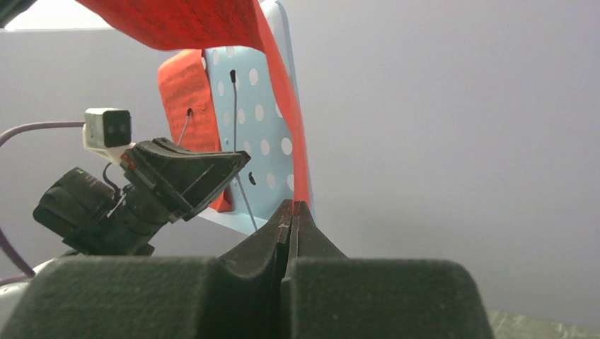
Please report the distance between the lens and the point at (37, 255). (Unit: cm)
69.4 cm

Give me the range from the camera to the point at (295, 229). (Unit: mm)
102 mm

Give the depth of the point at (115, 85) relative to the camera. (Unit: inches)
33.2 in

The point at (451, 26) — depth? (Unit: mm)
605 mm

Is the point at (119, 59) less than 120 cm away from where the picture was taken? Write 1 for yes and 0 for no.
1

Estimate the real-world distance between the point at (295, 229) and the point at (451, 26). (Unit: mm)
657 mm

